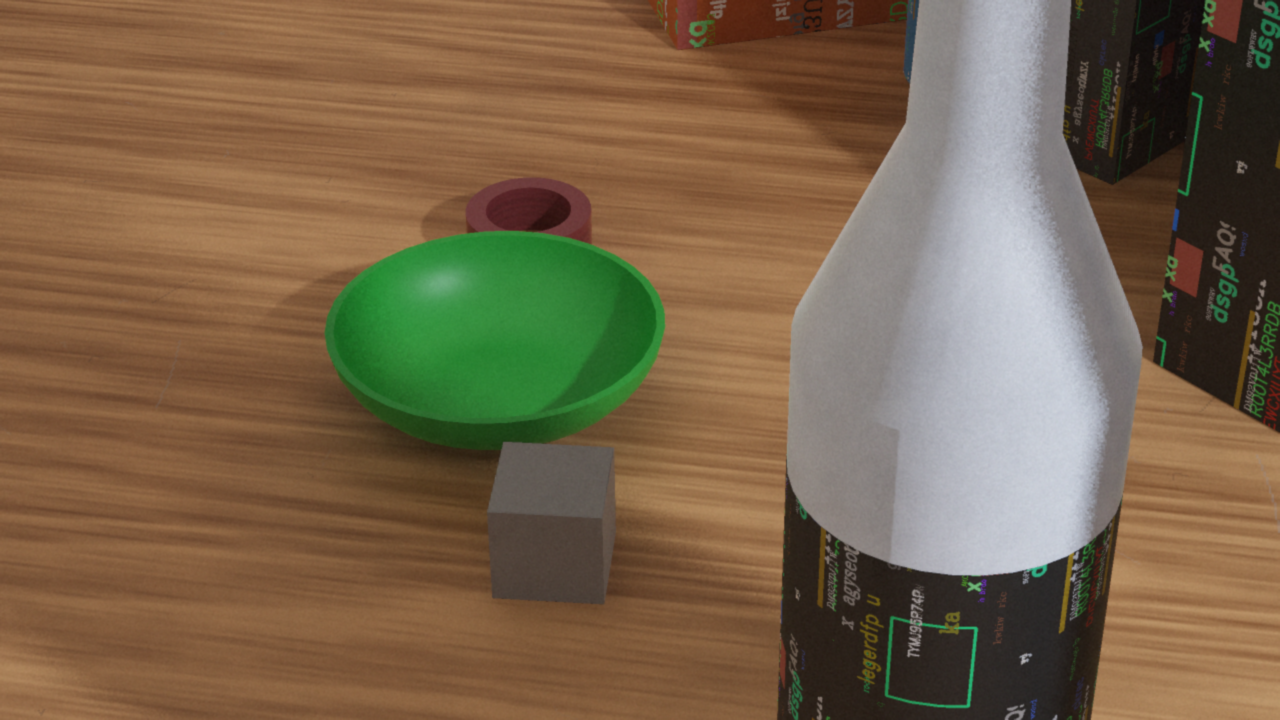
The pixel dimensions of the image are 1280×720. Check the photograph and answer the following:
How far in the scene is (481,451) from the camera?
780 mm

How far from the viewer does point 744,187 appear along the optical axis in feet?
3.012

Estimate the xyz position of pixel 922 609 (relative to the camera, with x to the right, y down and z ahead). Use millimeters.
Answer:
(61, 54, 505)

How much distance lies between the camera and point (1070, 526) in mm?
497

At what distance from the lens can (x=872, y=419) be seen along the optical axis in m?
0.483

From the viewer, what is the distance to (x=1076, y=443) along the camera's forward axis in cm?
48.4

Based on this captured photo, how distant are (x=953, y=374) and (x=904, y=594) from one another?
57mm

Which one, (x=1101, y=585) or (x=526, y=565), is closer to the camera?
(x=1101, y=585)

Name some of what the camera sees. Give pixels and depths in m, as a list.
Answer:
- bowl (495, 337): 0.828 m

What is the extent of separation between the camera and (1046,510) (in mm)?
491

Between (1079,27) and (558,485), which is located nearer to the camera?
(558,485)

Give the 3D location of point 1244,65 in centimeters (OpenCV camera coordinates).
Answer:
(19.1, -9.3, 73.4)

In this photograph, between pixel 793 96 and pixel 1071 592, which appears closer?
pixel 1071 592

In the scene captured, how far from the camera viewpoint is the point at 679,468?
0.772 m

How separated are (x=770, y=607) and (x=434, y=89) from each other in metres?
0.355

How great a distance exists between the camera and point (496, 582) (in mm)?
715

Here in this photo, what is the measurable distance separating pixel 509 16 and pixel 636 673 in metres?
0.431

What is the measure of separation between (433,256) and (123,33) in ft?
0.901
